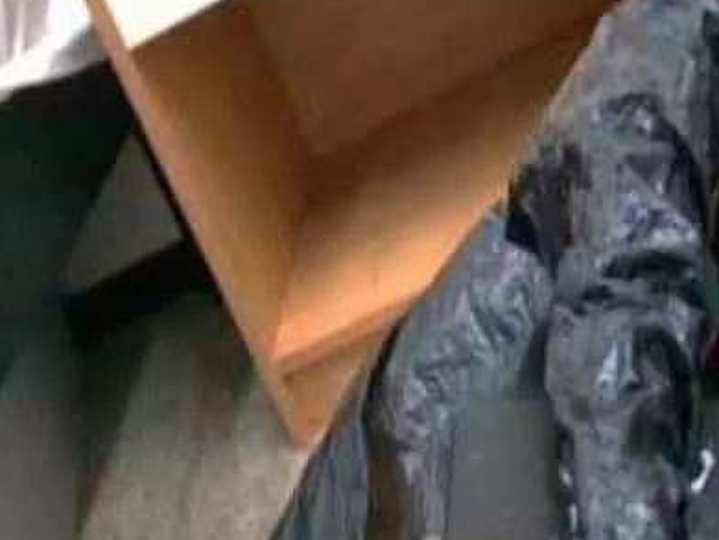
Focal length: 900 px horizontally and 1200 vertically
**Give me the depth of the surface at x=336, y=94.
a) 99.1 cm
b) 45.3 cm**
a)

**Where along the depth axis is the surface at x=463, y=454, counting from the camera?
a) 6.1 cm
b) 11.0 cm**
b)

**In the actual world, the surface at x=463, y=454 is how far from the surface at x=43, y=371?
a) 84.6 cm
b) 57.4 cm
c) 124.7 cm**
a)

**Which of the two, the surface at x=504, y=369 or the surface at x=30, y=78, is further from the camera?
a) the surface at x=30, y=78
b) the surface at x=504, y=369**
a)

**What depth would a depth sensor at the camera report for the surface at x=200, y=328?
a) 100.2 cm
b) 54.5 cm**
a)

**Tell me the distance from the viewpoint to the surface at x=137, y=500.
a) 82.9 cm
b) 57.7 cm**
a)

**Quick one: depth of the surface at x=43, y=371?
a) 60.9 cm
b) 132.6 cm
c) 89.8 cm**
c)

